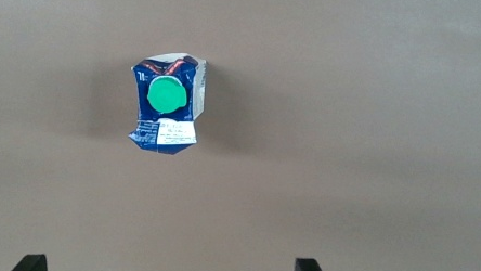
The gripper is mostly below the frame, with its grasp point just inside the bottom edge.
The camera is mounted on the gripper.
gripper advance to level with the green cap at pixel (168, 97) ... 22.0 cm.
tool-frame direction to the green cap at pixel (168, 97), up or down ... Up.
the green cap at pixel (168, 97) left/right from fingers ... Left: 1.8 cm.
